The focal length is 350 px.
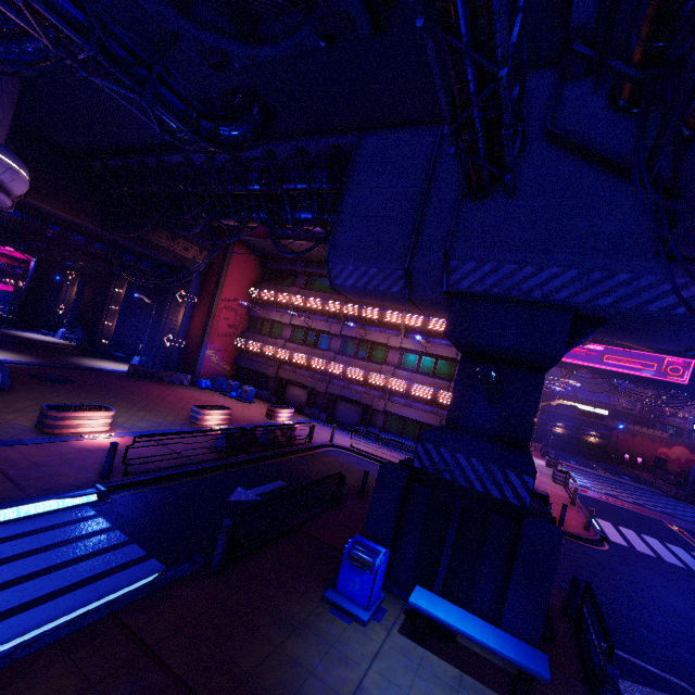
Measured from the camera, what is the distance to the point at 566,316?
309 inches

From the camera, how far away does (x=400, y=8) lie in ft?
24.7

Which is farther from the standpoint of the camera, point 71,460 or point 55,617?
point 71,460

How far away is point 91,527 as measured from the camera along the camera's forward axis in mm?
8062

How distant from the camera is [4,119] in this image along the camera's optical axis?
1302 cm

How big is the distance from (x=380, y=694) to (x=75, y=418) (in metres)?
12.8

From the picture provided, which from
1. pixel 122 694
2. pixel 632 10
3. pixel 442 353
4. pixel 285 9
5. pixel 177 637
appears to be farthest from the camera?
pixel 442 353

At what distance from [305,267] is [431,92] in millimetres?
21190

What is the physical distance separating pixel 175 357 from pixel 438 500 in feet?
87.6

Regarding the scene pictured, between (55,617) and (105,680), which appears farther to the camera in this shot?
(55,617)

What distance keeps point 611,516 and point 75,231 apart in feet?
130

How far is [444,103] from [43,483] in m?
12.5

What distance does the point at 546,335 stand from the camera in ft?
26.1

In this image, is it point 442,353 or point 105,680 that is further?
point 442,353

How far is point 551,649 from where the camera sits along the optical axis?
24.9ft

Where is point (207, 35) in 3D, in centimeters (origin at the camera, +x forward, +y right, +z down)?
(820, -329, -737)

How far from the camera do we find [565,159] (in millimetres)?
7535

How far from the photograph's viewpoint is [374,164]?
11.4 meters

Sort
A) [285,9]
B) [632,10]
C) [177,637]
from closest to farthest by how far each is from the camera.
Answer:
[177,637], [632,10], [285,9]

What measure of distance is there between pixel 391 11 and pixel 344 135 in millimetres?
4514

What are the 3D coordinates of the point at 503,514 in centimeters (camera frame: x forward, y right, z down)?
(773, 346, 371)

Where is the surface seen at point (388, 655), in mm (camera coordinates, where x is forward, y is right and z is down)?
(6316, 740, 5596)

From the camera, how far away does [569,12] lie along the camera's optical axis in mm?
6820
